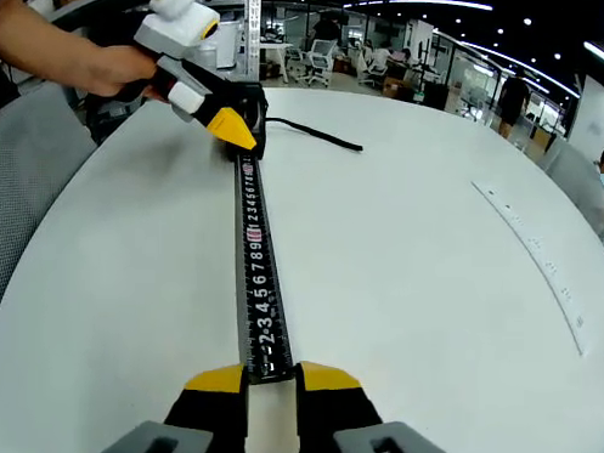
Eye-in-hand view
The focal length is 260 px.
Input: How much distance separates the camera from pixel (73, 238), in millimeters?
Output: 173
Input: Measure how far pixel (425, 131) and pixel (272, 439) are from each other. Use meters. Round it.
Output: 0.56
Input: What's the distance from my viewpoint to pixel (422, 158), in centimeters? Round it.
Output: 36
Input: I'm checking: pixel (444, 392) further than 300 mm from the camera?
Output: No.
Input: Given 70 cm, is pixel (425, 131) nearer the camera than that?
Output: Yes.
